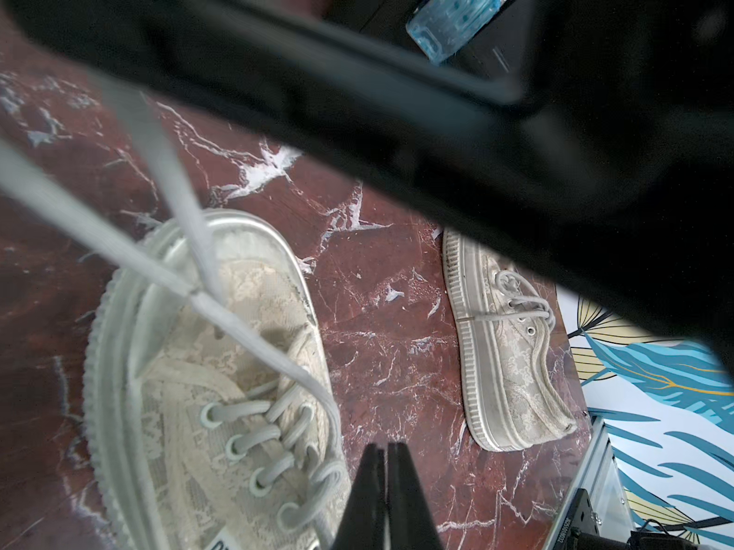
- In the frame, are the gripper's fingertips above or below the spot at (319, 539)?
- above
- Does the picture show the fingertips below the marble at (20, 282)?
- yes
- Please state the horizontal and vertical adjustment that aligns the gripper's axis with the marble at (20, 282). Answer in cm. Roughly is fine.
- left by 15 cm, then up by 3 cm
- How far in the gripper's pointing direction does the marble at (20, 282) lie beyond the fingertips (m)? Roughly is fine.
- 0.05 m
